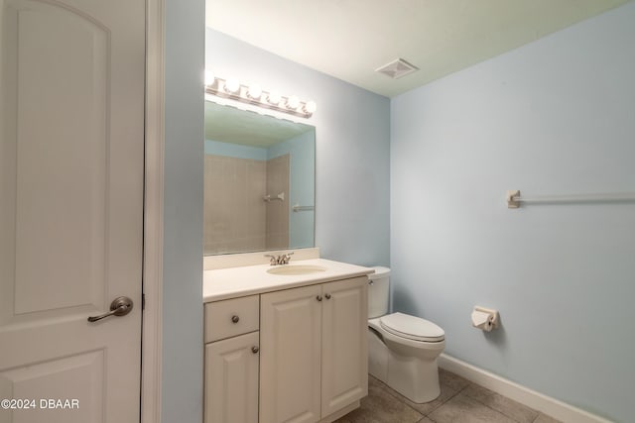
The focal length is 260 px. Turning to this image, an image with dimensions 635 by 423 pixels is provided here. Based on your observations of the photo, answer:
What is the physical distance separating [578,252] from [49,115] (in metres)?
2.54

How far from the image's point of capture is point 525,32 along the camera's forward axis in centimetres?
161

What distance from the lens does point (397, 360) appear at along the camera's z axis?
5.99ft

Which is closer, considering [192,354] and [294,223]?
[192,354]

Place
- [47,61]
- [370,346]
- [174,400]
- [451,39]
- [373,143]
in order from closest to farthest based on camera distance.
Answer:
[47,61] → [174,400] → [451,39] → [370,346] → [373,143]

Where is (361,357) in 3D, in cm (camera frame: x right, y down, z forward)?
(27, 89, 159)

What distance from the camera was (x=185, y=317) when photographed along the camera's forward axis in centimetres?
100

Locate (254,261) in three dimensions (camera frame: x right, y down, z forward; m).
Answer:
(-0.42, 0.33, 1.75)

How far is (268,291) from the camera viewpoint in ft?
4.02

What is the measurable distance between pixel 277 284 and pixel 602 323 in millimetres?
1816

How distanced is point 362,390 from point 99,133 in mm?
1827

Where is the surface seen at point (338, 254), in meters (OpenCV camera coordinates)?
(0.18, 0.35, 2.17)

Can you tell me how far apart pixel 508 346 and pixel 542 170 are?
120 centimetres

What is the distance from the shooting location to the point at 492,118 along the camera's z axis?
6.19ft

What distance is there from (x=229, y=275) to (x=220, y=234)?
31 centimetres

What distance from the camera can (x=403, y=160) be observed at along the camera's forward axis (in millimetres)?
2453

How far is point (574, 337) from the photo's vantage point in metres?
1.54

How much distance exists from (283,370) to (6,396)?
922 millimetres

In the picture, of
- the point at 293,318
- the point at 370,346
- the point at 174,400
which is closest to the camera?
the point at 174,400

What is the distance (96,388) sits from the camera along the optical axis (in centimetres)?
88

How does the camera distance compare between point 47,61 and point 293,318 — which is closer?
point 47,61

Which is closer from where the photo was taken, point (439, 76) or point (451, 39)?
point (451, 39)

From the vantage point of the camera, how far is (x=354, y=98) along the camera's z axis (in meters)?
2.28
